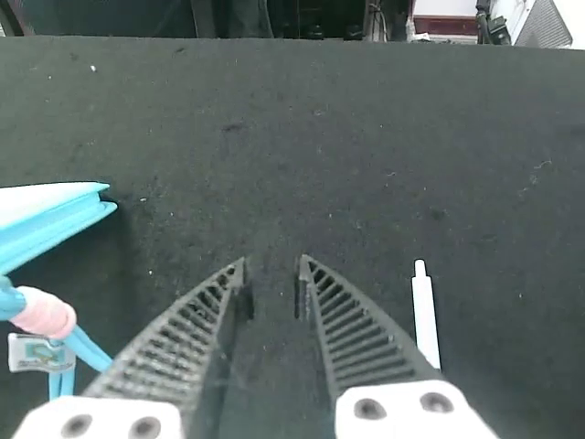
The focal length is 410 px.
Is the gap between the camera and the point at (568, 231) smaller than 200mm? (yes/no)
No.
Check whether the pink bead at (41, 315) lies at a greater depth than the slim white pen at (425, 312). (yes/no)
No.
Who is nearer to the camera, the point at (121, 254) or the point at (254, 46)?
Of the point at (121, 254) and the point at (254, 46), the shallower in depth is the point at (121, 254).
